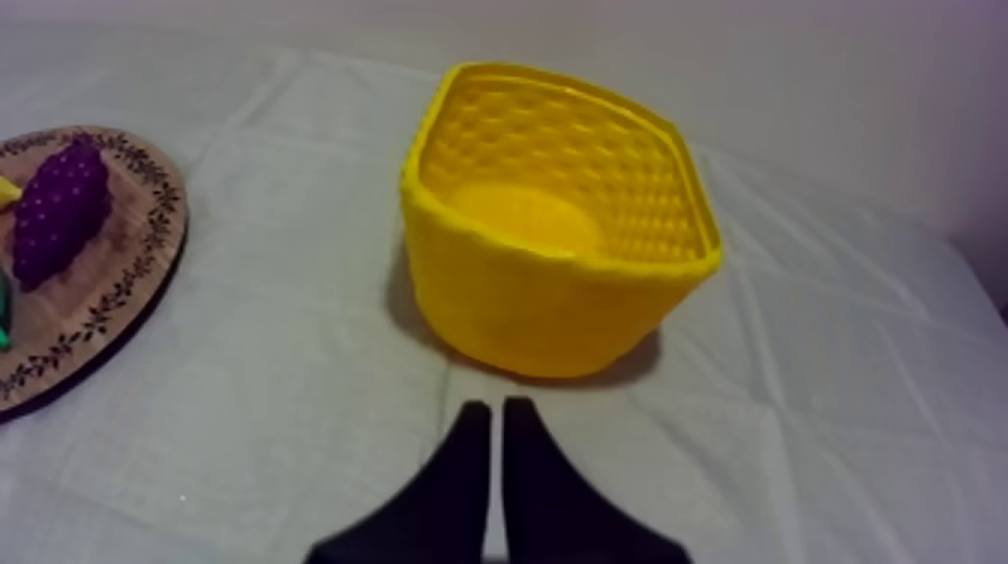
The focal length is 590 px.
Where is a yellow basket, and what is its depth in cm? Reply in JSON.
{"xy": [590, 218], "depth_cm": 47.5}
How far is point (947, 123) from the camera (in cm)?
62.1
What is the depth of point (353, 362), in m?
0.325
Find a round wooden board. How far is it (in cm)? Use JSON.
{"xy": [75, 318], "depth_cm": 27.6}
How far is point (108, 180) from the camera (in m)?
0.365
